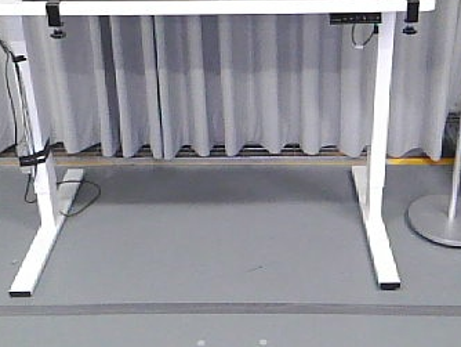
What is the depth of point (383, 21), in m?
1.90
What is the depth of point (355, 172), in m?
2.50
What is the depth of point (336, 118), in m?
2.59
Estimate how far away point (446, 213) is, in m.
2.18
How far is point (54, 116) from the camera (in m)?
2.64
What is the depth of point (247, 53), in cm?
246.2
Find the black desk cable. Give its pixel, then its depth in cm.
(14, 119), 265.5 cm
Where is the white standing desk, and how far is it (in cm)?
(50, 181), 216.3 cm
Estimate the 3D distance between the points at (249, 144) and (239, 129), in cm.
10.6
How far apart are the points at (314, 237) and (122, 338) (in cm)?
71.8
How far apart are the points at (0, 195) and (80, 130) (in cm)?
39.9
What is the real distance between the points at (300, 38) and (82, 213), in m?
0.98
